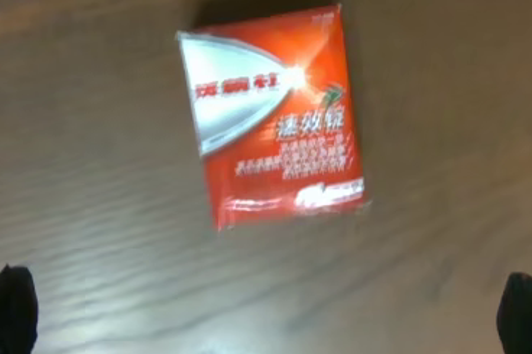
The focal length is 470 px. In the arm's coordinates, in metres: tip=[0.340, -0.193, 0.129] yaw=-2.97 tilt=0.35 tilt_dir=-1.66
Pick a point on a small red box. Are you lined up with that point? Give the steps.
Small red box: at (278, 117)
Spot straight below the gripper: (243, 194)
Error right in the picture ≈ 0.015 m
Error up in the picture ≈ 0.033 m
Picture right, in the arm's axes = (cos(yaw), sin(yaw)) = (cos(-2.97), sin(-2.97)) = (-0.985, -0.171)
Picture up, in the arm's axes = (-sin(yaw), cos(yaw)) = (0.171, -0.985)
Move = error right * picture right + error up * picture up = 0.015 * (-0.985, -0.171) + 0.033 * (0.171, -0.985) = (-0.009, -0.035) m
Goal = tip + move = (0.340, -0.193) + (-0.009, -0.035) = (0.331, -0.228) m
Length of the move = sqrt((-0.009)^2 + (-0.035)^2) = 0.036 m
Lined up (within 0.02 m)? 0.036 >= 0.02, so no
